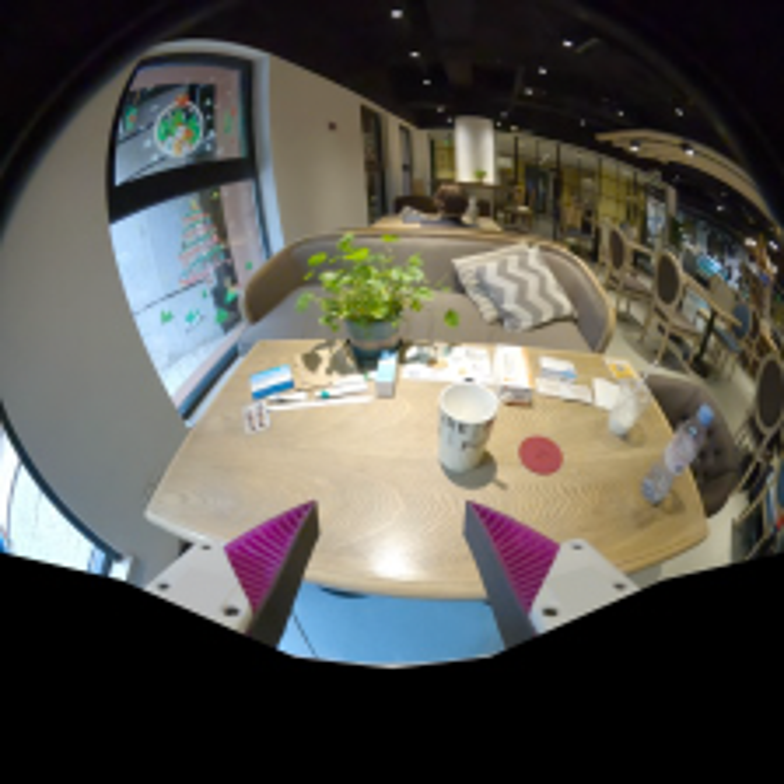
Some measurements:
The real-world length of the metal cup at (467,428) comes to approximately 14.7 centimetres.
The estimated depth of the potted plant at (379,295) from the camera is 63.4 centimetres.
The real width of the metal cup at (467,428) is roughly 7.8 centimetres.
Comparing the cushioned seat at (474,330) with the wooden table at (351,519), the nearer to the camera is the wooden table.
The distance between the lens and the metal cup at (467,428) is 42.5 centimetres.
